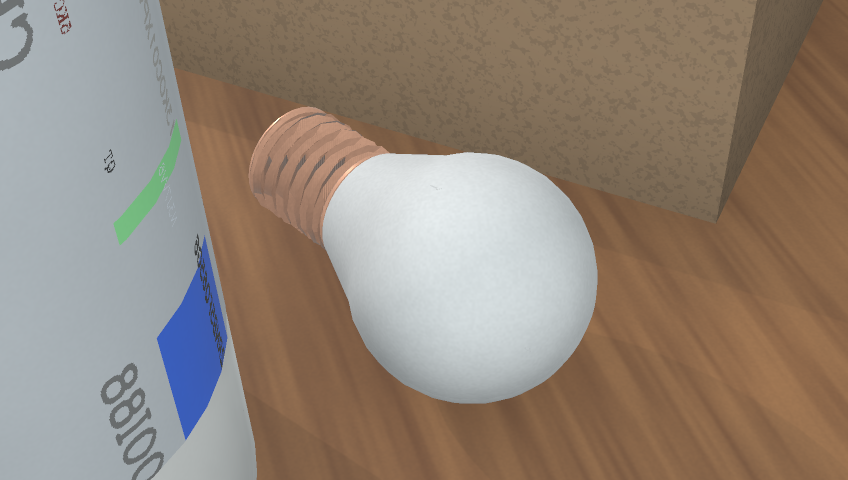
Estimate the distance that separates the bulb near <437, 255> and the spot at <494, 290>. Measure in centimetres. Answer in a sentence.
It comes to 1.2 centimeters.
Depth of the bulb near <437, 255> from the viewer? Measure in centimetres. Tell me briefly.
About 21.1 centimeters from the camera.
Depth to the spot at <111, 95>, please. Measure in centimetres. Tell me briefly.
14.7 centimeters or so.
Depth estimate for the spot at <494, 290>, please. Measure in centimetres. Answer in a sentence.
The depth is 21.0 centimeters.
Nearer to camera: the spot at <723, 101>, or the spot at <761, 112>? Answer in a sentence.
The nearer one is the spot at <723, 101>.
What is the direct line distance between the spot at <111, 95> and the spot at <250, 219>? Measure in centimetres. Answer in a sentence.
I'd say 14.1 centimeters.
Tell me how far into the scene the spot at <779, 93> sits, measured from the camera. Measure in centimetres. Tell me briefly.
Maybe 31.7 centimeters.
